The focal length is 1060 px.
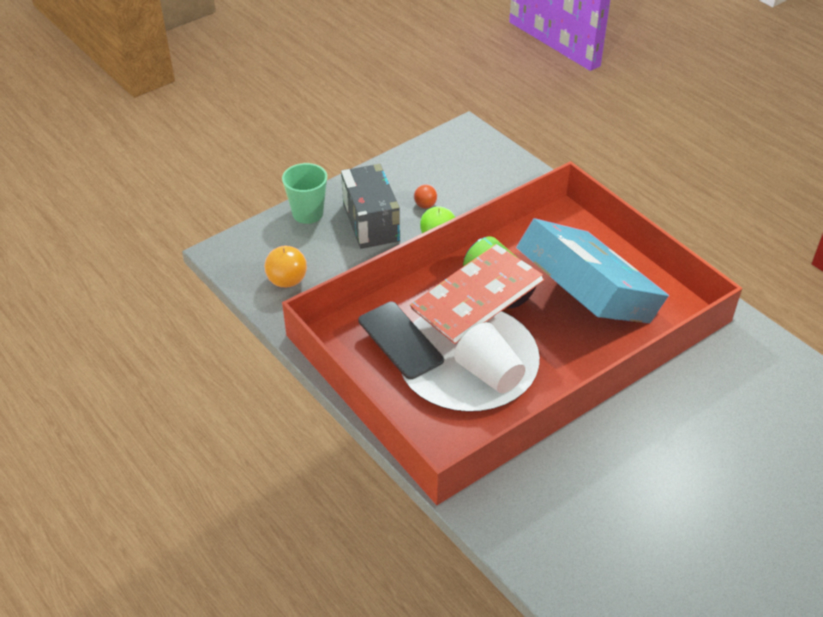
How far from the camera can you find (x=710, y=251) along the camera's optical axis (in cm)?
282.5

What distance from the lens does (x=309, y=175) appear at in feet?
6.183

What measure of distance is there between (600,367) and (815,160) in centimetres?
178.1

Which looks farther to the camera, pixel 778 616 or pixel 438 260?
pixel 438 260

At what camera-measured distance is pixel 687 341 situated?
166.0 centimetres

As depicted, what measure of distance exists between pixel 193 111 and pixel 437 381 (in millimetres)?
1937

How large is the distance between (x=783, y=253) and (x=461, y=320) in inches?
60.12

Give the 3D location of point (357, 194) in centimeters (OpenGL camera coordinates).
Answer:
(-9.4, 19.7, -182.3)

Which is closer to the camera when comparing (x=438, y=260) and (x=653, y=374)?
(x=653, y=374)

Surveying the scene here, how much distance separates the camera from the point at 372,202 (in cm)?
180.7

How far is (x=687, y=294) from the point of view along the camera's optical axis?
5.769 feet

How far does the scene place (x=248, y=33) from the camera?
358.6 cm

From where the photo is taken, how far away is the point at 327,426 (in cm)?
241.5

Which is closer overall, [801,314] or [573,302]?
[573,302]

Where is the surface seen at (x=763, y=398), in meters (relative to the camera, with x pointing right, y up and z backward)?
(0.533, -0.136, -1.607)

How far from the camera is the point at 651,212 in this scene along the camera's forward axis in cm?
293.8

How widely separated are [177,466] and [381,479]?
0.451 m
